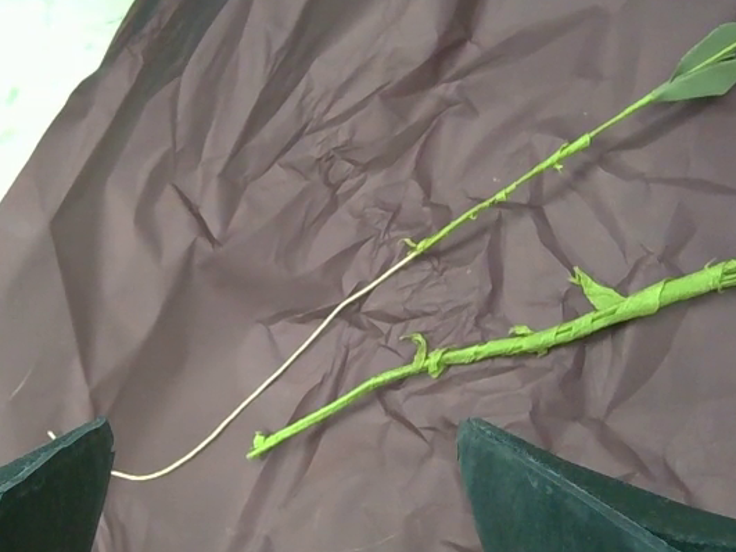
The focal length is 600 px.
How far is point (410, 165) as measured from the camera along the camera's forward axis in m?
0.286

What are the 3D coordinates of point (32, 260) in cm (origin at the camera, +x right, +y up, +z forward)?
(-21.8, 1.1, 36.7)

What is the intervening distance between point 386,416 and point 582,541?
173 mm

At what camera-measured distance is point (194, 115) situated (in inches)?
13.43

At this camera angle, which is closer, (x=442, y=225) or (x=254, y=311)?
(x=442, y=225)

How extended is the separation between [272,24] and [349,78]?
0.215ft

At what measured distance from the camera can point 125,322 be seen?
1.080 feet

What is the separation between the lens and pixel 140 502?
293 millimetres

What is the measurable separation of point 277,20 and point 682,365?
0.259 m

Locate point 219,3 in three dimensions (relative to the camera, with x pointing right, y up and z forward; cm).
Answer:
(-9.0, 16.5, 35.6)

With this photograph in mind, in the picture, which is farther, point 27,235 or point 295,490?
point 27,235

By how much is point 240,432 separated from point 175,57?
0.231 metres

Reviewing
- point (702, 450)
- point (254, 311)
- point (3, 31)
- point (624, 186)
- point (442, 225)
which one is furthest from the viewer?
point (3, 31)

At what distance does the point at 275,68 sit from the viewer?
0.325 metres

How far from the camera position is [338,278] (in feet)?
0.930

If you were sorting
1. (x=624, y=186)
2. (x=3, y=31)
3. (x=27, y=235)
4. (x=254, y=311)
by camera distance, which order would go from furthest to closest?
(x=3, y=31) > (x=27, y=235) > (x=254, y=311) > (x=624, y=186)

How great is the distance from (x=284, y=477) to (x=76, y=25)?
37.6 cm

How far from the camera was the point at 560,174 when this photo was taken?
0.855ft

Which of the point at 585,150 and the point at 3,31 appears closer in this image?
the point at 585,150

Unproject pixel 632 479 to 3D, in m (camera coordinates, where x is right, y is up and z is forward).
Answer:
(0.091, -0.071, 0.220)

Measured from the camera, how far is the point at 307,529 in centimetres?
25.8

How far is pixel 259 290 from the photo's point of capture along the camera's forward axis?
299 millimetres

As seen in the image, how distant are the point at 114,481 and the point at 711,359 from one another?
0.907 feet
